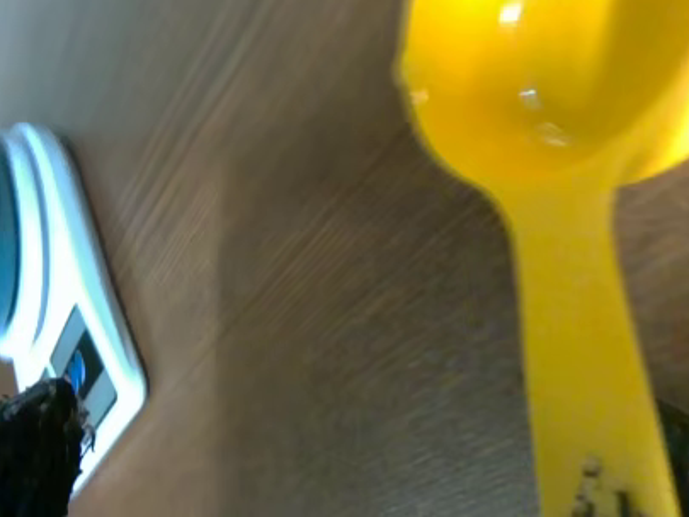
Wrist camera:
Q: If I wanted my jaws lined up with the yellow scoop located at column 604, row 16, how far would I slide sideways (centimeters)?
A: 4.9 cm right
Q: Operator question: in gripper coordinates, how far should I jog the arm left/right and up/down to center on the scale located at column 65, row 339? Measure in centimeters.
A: 15.6 cm left, then 11.8 cm down
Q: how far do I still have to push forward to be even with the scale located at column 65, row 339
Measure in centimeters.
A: approximately 17.1 cm
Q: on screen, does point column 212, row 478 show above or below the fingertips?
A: below
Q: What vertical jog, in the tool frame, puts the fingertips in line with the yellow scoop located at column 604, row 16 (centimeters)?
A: 6.1 cm up
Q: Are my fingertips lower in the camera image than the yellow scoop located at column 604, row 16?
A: yes
